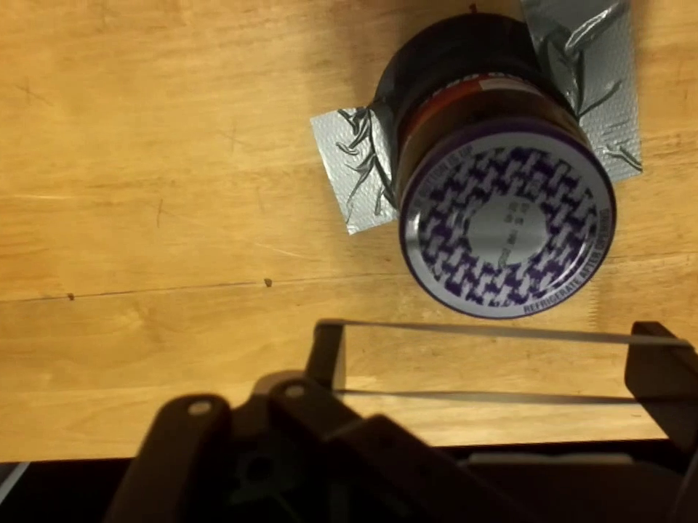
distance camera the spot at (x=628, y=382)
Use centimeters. 15 cm
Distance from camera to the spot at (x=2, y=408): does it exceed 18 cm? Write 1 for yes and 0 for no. 1
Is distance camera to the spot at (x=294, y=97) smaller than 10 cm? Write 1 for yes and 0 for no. 0
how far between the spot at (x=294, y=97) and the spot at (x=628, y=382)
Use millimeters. 209 mm
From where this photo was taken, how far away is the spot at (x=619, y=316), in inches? 13 in
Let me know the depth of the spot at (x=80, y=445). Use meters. 0.43 m
